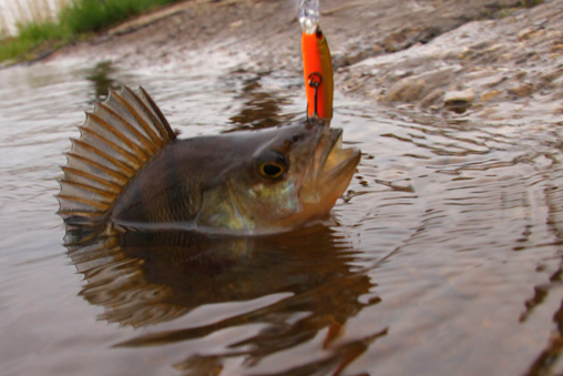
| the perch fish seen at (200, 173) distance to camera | 38.0 cm |
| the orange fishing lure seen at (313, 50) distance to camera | 39.5 cm |
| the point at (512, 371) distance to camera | 24.4 cm |
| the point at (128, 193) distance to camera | 40.9 cm |
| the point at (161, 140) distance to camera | 40.3 cm |
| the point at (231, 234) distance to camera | 37.4 cm |
